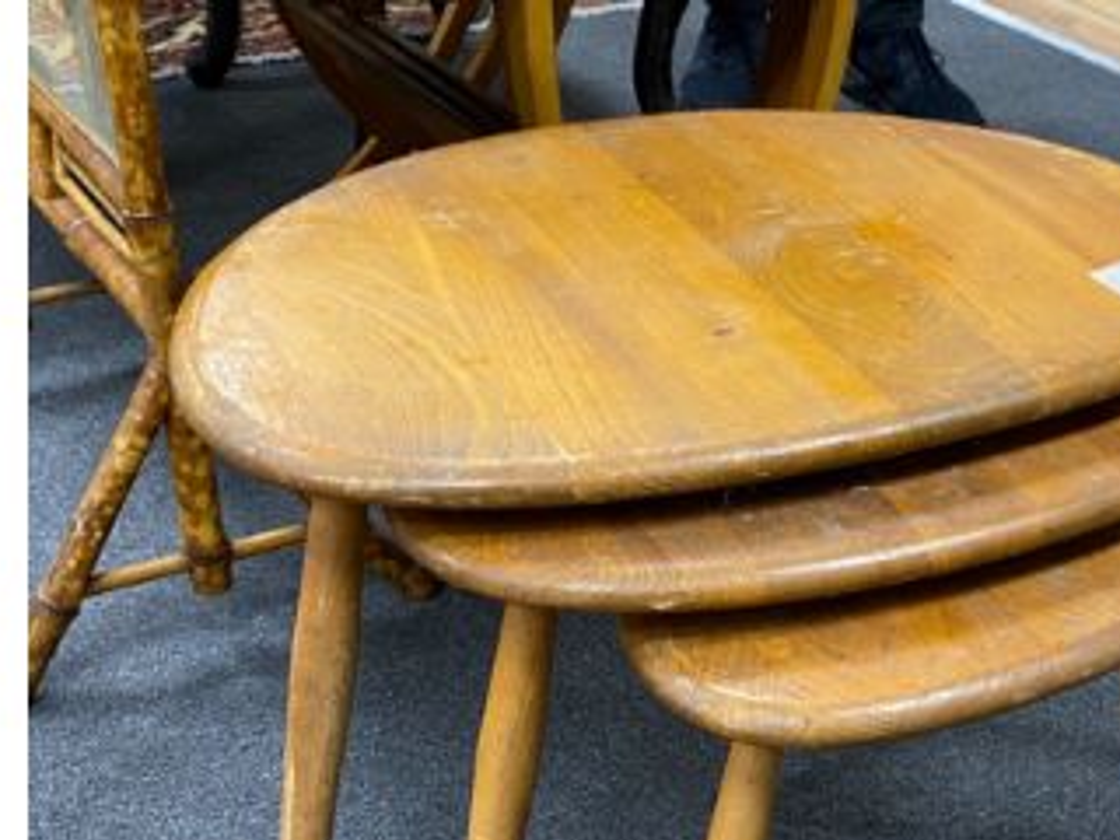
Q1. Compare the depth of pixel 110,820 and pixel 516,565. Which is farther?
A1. Pixel 110,820.

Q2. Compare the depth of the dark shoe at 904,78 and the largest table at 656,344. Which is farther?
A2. The dark shoe.

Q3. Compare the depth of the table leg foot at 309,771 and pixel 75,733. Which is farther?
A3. Pixel 75,733.

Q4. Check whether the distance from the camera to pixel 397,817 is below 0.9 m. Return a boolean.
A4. False

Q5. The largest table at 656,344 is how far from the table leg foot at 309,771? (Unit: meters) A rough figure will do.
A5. I get 0.3 m.

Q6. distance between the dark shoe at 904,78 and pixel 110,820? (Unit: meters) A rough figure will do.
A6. approx 1.4 m

